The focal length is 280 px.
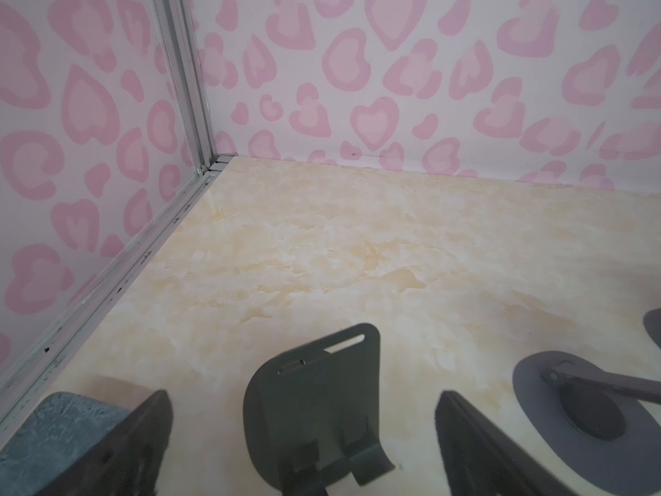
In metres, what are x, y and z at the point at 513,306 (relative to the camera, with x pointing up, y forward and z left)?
(-0.050, 0.272, -0.165)

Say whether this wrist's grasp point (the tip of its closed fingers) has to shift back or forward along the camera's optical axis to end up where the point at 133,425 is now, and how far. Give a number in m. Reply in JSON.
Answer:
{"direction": "back", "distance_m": 0.023}

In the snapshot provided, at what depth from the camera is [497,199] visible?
40.6 centimetres

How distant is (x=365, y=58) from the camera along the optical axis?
39.6 cm

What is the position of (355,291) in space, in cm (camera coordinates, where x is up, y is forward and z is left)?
(-3.9, 27.0, -2.2)

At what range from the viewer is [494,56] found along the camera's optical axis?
0.39m

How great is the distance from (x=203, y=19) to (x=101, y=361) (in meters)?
0.43

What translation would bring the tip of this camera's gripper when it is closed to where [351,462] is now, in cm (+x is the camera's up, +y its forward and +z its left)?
(-5.7, 5.8, -2.1)

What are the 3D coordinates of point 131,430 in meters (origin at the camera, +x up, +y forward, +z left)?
(-0.046, 0.069, 0.053)

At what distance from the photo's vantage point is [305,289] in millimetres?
267

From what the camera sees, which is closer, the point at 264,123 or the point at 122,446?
the point at 122,446

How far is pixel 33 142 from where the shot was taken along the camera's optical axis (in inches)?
9.01

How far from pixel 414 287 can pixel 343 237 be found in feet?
0.31

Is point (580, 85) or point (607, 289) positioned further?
point (580, 85)

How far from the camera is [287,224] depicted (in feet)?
1.10

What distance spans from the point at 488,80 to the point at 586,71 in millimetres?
111

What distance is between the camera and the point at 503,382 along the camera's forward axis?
0.720 feet

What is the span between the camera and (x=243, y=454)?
16.9cm

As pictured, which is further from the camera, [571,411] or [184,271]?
[184,271]

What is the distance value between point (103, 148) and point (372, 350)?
1.210 feet

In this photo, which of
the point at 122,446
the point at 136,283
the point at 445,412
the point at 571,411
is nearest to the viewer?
the point at 122,446

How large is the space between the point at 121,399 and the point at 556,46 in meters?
0.58

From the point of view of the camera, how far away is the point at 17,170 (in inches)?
8.63

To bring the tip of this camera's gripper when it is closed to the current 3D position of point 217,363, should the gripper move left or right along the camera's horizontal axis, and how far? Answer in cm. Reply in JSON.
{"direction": "left", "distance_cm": 7.8}

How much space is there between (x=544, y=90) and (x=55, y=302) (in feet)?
2.11

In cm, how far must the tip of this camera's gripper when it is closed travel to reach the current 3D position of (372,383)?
5.8

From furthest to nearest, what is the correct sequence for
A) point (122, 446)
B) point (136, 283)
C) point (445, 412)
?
point (136, 283) → point (445, 412) → point (122, 446)
